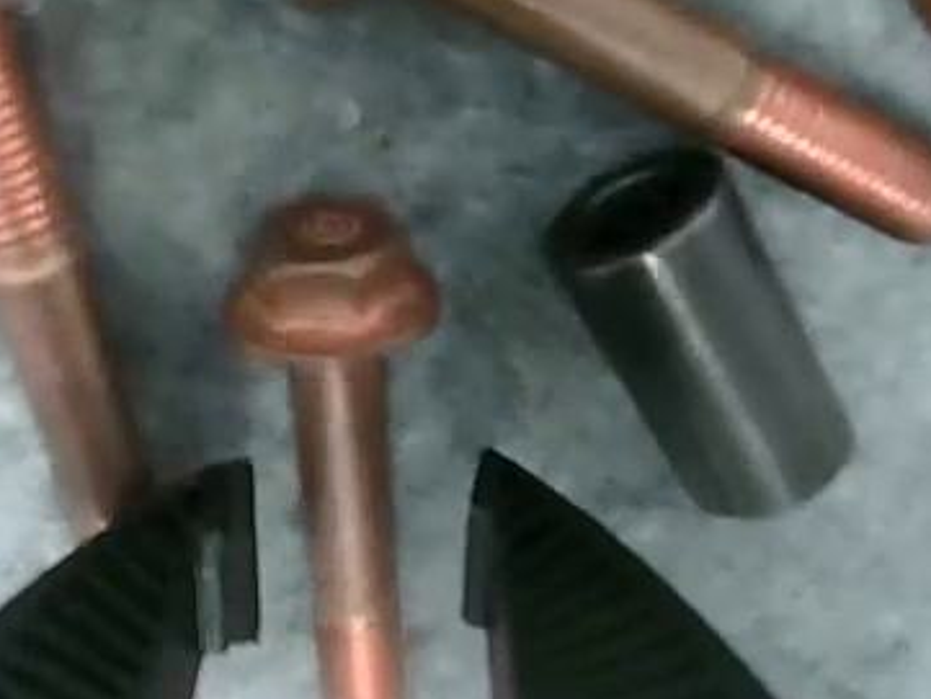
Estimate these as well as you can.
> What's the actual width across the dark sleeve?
0.6 inches
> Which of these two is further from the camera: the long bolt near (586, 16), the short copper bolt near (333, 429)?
The short copper bolt
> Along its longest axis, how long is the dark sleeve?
1.4 inches
